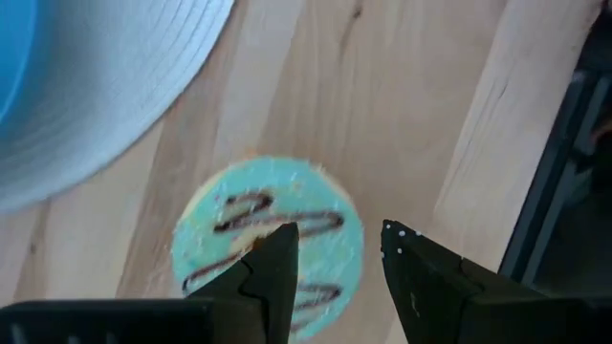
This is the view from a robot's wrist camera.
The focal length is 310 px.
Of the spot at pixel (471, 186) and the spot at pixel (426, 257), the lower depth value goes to the spot at pixel (426, 257).
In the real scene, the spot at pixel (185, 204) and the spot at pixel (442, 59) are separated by 14.6 centimeters, point to point.
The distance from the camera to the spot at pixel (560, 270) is 16.2 centimeters.
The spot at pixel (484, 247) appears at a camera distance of 15.9 centimeters.
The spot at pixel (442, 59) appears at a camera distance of 15.3 centimeters.
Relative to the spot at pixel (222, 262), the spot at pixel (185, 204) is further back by 2.9 centimeters.
